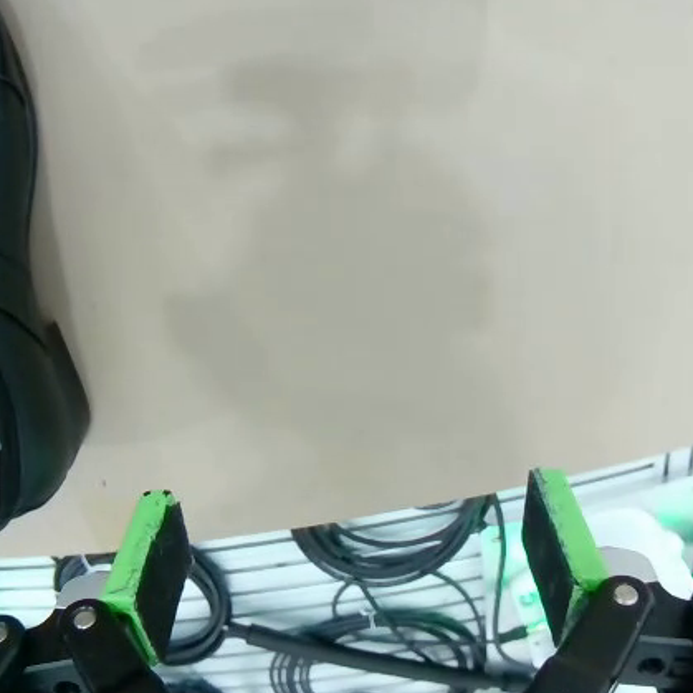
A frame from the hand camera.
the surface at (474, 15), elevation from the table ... 0 inches
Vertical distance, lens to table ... 11 inches
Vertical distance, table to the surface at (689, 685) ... 9 inches
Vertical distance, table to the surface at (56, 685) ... 9 inches
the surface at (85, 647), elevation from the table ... 9 inches
